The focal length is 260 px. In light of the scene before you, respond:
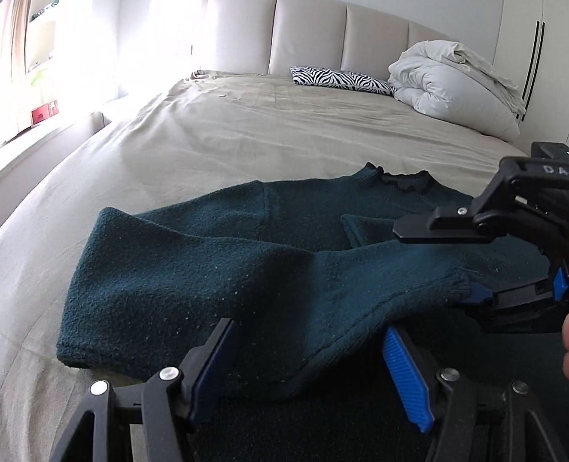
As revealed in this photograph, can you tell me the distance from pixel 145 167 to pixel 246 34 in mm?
1450

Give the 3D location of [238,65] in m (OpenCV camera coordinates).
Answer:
(-0.289, -0.991, 1.342)

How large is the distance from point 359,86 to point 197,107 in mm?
954

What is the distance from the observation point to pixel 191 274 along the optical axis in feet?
0.465

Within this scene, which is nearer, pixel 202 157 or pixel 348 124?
pixel 202 157

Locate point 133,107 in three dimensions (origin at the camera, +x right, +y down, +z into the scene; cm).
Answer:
(-45.6, -37.3, 63.5)

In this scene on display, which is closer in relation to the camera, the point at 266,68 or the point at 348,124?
the point at 348,124

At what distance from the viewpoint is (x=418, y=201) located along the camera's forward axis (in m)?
0.282

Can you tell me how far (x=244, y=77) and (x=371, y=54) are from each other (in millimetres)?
766

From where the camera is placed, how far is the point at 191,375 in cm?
6.9

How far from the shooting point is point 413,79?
3.177 ft

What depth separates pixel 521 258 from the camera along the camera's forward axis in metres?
0.215

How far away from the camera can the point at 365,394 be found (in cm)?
11.2

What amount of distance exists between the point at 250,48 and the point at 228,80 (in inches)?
13.67

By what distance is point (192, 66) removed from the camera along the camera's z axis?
4.557ft

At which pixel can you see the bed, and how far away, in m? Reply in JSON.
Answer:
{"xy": [265, 135], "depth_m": 0.418}

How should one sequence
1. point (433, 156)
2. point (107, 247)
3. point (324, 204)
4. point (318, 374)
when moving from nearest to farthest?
point (318, 374) < point (107, 247) < point (324, 204) < point (433, 156)

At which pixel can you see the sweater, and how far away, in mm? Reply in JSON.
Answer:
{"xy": [205, 281], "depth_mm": 137}

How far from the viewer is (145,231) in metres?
0.163
